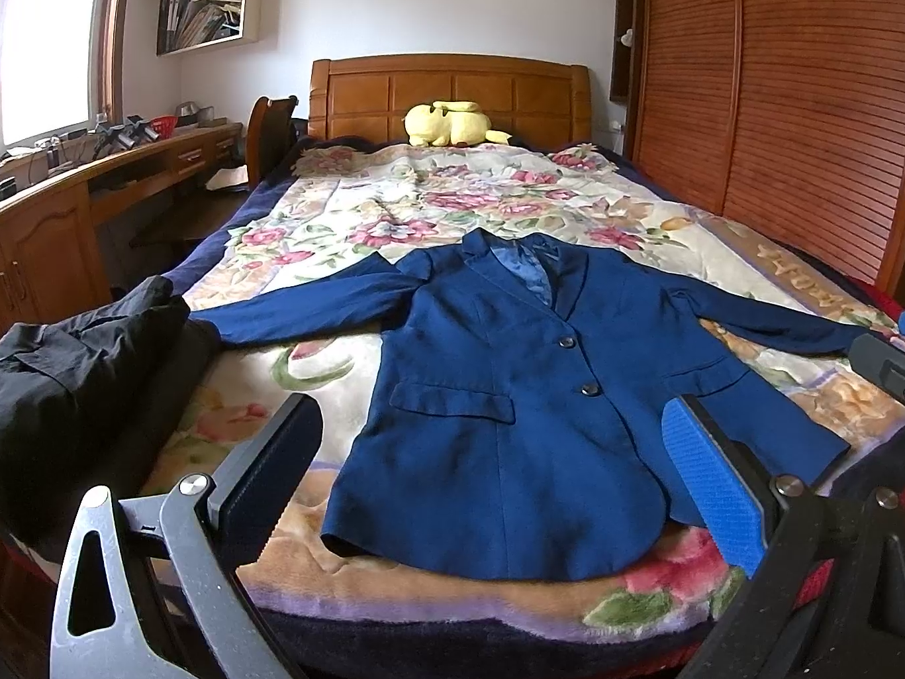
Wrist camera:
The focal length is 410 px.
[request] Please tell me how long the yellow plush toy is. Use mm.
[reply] 352 millimeters.
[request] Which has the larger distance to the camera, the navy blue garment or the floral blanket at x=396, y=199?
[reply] The floral blanket.
